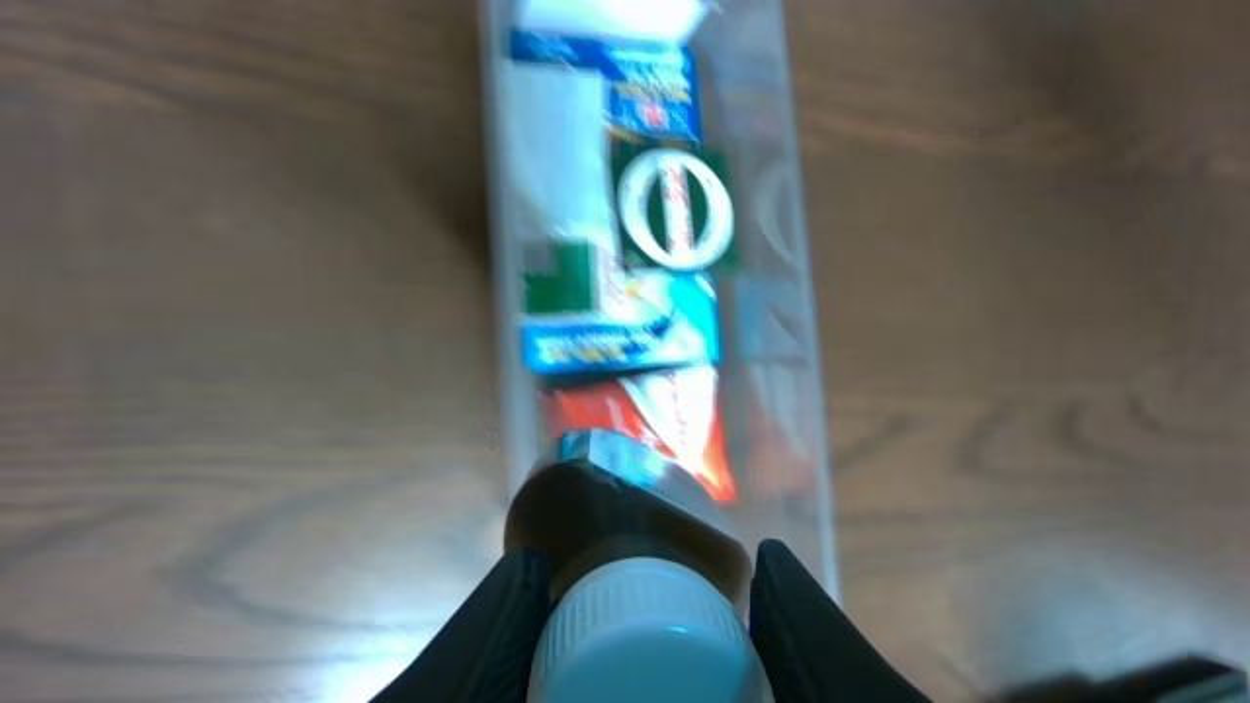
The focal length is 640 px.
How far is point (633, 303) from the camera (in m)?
0.307
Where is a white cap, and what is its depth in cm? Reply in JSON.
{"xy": [645, 641], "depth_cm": 7.3}
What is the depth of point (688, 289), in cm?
31.7
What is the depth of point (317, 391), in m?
0.306
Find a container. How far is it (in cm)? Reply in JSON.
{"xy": [661, 350], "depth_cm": 31.8}
